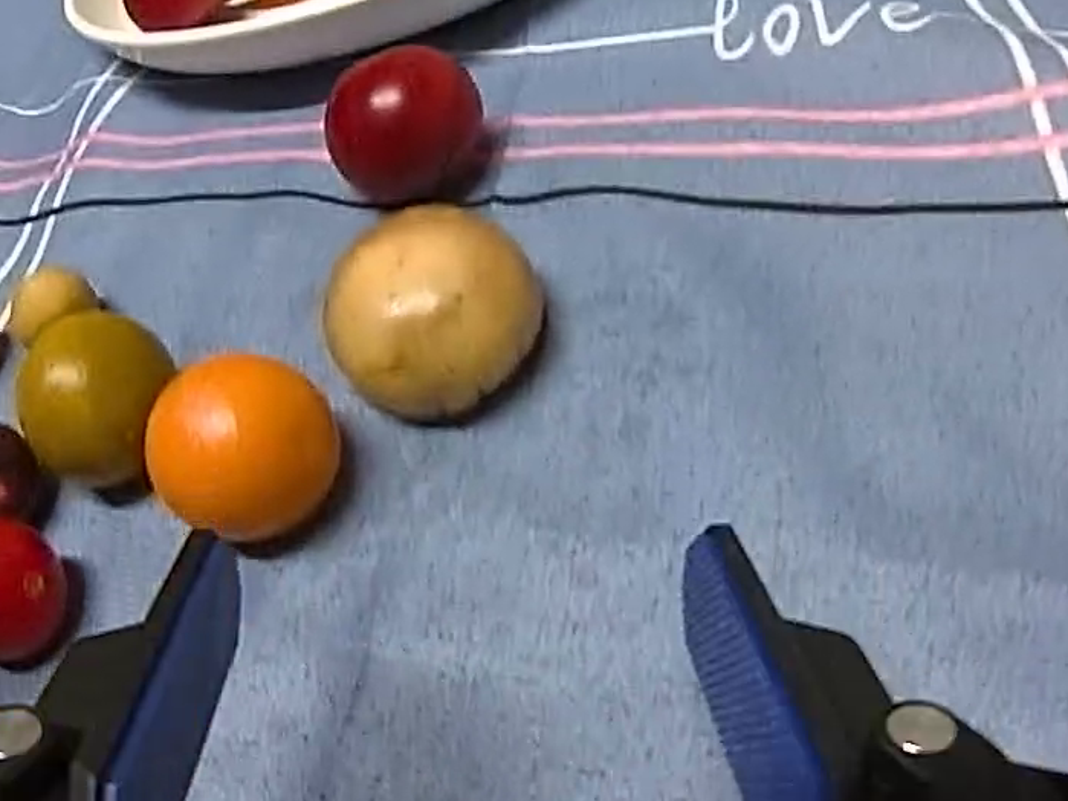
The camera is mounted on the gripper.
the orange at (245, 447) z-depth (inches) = 6.6
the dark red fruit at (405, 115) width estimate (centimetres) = 4.1
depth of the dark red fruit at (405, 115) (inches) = 9.0
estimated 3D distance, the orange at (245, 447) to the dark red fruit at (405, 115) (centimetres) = 9.9
